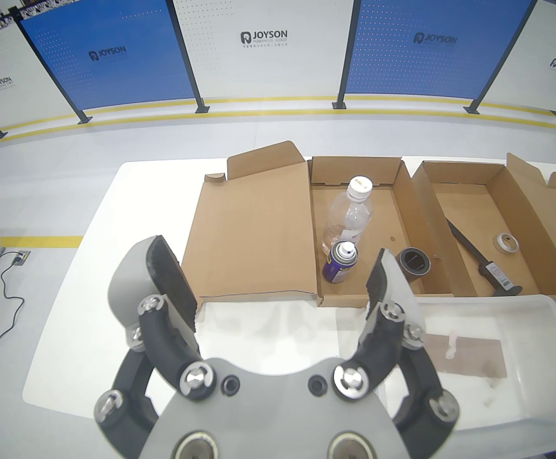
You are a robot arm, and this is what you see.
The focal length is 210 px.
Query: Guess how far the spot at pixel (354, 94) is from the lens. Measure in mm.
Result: 2133 mm
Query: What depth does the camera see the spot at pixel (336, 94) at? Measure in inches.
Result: 84.6 in
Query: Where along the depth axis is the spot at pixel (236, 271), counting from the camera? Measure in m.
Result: 0.390 m
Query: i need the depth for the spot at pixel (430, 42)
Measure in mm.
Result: 1649 mm
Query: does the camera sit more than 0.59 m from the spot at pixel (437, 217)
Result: nope
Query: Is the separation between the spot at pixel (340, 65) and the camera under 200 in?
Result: yep
